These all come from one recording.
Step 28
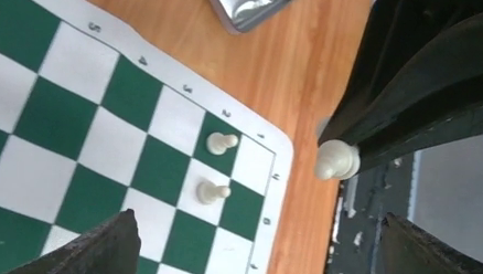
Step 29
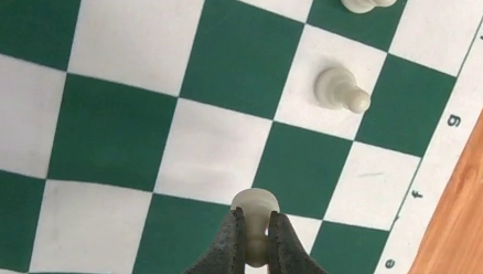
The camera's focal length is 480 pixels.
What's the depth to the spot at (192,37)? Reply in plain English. The spot at (192,37) sits about 0.163 meters away.
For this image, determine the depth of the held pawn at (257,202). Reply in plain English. Approximately 0.147 meters.
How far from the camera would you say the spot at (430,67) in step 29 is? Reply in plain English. It's about 0.193 meters away.
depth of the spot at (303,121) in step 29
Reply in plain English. Looks like 0.185 meters.
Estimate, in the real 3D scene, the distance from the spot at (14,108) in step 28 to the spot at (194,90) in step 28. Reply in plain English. Around 0.122 meters, point to point.
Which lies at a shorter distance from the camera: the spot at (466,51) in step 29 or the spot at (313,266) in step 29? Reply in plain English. The spot at (313,266) in step 29 is nearer.
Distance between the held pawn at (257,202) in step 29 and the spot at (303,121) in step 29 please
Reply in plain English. It comes to 0.050 meters.
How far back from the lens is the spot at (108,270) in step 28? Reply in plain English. Close to 0.118 meters.
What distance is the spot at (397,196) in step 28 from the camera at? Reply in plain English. Depth: 0.502 meters.
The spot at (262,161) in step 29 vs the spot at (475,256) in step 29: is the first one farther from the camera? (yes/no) No.
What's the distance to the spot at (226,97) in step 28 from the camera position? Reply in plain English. I'd say 0.361 meters.
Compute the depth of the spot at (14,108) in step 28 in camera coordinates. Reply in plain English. The camera is 0.259 meters from the spot at (14,108) in step 28.
